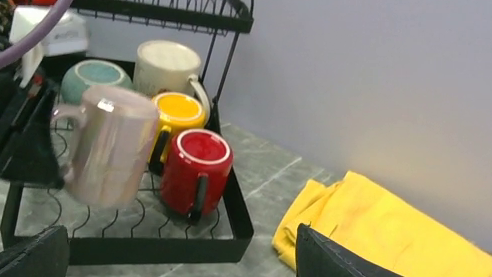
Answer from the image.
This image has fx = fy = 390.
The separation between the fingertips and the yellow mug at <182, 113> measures 418 mm.
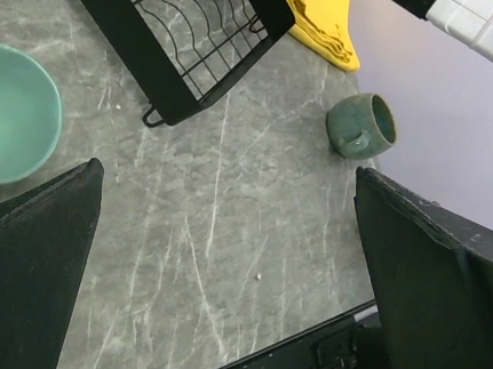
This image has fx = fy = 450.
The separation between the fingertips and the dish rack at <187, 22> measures 429 mm.
